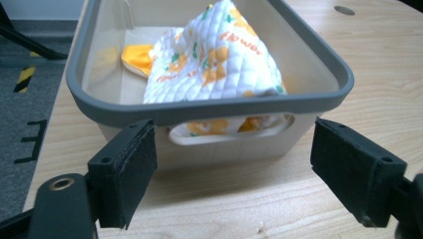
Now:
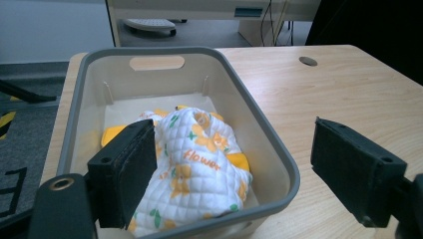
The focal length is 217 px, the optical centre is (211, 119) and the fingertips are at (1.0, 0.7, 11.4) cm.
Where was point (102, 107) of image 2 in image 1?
[122, 30]
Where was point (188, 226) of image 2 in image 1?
[226, 100]
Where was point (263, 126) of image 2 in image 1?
[299, 29]
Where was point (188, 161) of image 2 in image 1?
[225, 42]
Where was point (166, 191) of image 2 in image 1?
[195, 83]
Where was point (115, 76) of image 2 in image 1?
out of view
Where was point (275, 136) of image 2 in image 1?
[317, 38]
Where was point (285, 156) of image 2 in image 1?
[331, 57]
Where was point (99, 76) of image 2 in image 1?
out of view
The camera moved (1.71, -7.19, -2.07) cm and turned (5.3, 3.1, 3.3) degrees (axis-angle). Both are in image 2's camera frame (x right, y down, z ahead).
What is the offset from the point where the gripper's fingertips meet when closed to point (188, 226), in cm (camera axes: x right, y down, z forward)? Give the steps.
Match in image 1: (226, 100)
Lens distortion: small
Without the rotation = (226, 100) rotated by (-5.3, -3.1, -3.3) degrees = (214, 120)
Disparity in y = 120 - 226 = -106 px
Pixels from centre = 120 - 119 = 1 px
Depth = (focal length · move down - pixels from centre · move ahead) / disparity = (217 · (-7.19) - 1 · (-2.07)) / (-106) = (-1560.23 - (-2.07)) / (-106) = -1558.16 / (-106) = 14.7 cm
Right of the camera = (x - centre x) · depth / focal length = (188 - 211) · 14.7 / 217 = -1.6 cm
Down from the camera = (y - centre y) · depth / focal length = (226 - 119) · 14.7 / 217 = 7.2 cm
From the fingertips = (right, down, depth) - fingertips = (-1.6, 7.2, 14.7) - (1.0, 0.7, 11.4) = (-2.6, 6.5, 3.3) cm
Would the fingertips close on that exact spot? no
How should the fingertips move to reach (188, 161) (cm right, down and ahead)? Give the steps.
Match in image 1: (225, 42)
Lens distortion: small
Without the rotation = (225, 42) rotated by (-5.3, -3.1, -3.3) degrees = (209, 64)
Disparity in y = 64 - 161 = -97 px
Pixels from centre = 64 - 119 = -55 px
Depth = (focal length · move down - pixels from centre · move ahead) / disparity = (217 · (-7.19) - (-55) · (-2.07)) / (-97) = (-1560.23 - 113.85) / (-97) = -1674.08 / (-97) = 17.3 cm
Right of the camera = (x - centre x) · depth / focal length = (188 - 211) · 17.3 / 217 = -1.8 cm
Down from the camera = (y - centre y) · depth / focal length = (161 - 119) · 17.3 / 217 = 3.3 cm
From the fingertips = (right, down, depth) - fingertips = (-1.8, 3.3, 17.3) - (1.0, 0.7, 11.4) = (-2.8, 2.6, 5.9) cm
Would the fingertips close on that exact spot? no
